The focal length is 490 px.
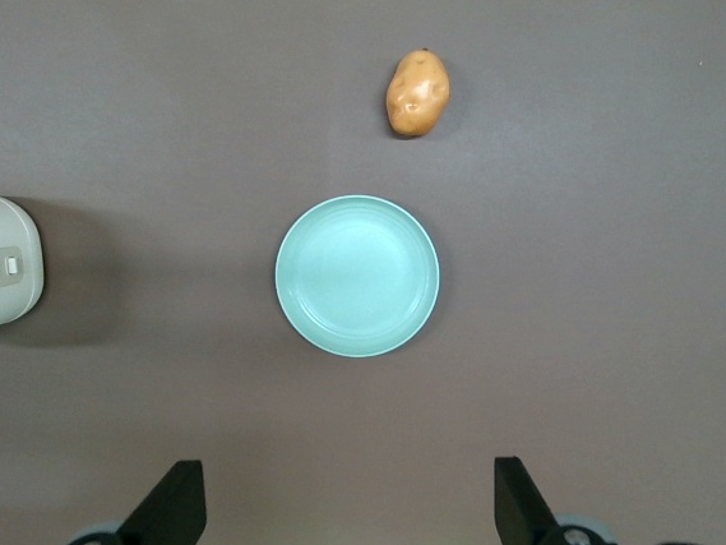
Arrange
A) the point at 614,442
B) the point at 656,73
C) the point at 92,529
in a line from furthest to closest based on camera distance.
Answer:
the point at 92,529 → the point at 614,442 → the point at 656,73

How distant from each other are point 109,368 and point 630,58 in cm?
75.5

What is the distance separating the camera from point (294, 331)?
24.95 inches

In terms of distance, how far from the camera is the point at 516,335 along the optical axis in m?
0.62

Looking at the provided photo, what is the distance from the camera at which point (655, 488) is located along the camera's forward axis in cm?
64.1

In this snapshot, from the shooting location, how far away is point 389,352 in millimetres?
631

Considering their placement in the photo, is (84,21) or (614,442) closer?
(84,21)

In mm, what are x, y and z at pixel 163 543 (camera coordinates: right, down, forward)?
(-46, 63, 114)

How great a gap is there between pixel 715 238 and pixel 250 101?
1.946ft

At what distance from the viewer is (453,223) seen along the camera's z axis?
60.3 centimetres

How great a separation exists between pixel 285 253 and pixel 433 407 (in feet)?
0.91

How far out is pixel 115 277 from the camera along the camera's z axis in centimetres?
63.6

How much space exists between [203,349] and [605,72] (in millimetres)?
600

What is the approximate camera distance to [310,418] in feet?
2.13

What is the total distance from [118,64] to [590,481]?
0.80m

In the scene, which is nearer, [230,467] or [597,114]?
[597,114]

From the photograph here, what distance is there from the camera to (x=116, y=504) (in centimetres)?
68.4

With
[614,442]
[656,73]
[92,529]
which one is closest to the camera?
[656,73]

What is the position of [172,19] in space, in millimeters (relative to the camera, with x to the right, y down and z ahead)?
(-221, -295, 586)

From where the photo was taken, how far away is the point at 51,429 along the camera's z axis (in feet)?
2.20

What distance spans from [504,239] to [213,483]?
507mm

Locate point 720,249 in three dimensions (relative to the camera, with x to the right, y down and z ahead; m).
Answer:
(0.446, -0.029, 0.590)
